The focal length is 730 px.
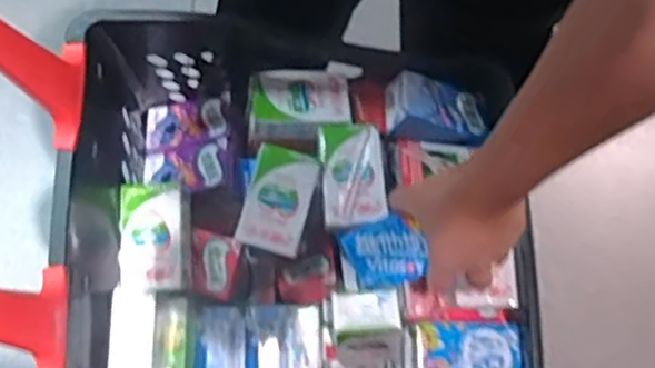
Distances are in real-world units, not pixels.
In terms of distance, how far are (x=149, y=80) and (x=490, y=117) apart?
405 mm

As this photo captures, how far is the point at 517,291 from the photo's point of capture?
78.5 cm

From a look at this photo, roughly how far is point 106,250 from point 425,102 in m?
0.378

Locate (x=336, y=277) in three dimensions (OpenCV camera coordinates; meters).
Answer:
(0.006, 0.103, 0.820)

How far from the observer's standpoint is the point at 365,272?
2.435 ft

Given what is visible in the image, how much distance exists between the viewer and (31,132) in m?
1.331

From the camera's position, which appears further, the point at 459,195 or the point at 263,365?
the point at 263,365

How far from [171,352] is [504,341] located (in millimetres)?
340

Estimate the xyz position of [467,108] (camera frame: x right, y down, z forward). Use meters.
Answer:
(0.156, -0.087, 0.862)

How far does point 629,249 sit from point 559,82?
1.432m

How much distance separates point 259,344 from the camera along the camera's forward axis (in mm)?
778

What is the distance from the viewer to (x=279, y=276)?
83.7 centimetres

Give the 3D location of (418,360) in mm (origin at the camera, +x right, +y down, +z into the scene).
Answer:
(88, 179, 765)

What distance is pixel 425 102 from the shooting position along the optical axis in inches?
32.33

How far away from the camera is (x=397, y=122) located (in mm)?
822

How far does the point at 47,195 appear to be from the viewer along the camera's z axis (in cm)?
134.5

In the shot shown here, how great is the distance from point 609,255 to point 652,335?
0.638ft

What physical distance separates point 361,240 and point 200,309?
193 mm
